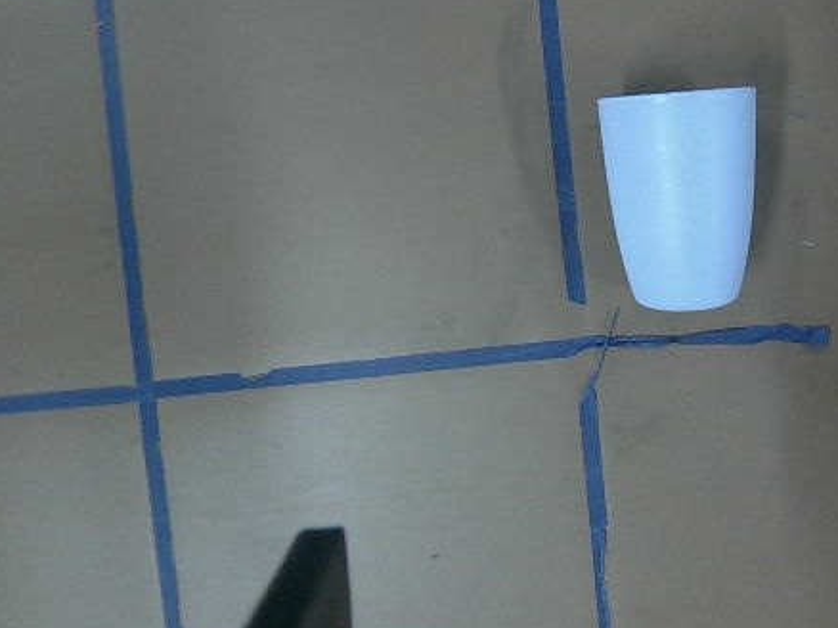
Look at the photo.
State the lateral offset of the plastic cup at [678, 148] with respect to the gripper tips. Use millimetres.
47 millimetres right
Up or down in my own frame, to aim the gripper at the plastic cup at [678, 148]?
up
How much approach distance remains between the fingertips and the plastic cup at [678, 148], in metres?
0.267 metres
